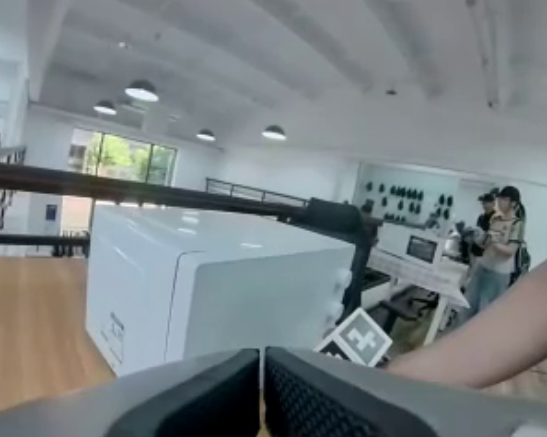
- does the microwave @ (199, 284) sit further than 0.58 metres away from the lens
(yes/no)
- No
- is point (30, 111) more distant from the lens than point (273, 332)
(yes/no)
- Yes
- Checking: how far is point (384, 192) from my camera right now?
- About 5.01 metres
- Who's closer to the camera, point (85, 0) or point (398, 117)?
- Point (85, 0)
